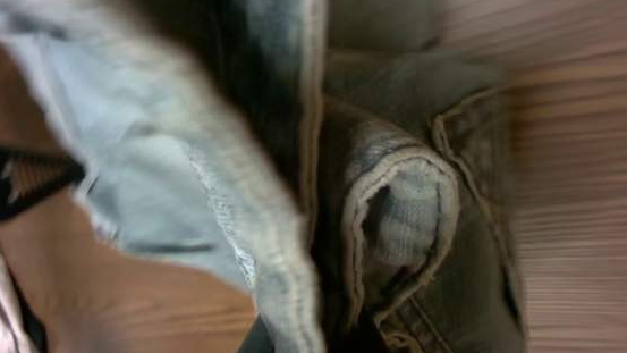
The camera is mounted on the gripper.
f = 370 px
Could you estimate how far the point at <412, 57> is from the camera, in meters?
Its depth is about 0.206 meters.
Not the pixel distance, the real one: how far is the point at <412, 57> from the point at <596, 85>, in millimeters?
About 91 millimeters apart.
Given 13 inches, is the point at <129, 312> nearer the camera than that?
No
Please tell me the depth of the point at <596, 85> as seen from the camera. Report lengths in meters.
Around 0.179 meters.
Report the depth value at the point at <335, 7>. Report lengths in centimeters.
Maybe 21.4 centimeters.
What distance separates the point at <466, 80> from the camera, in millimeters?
Roughly 197 millimeters.
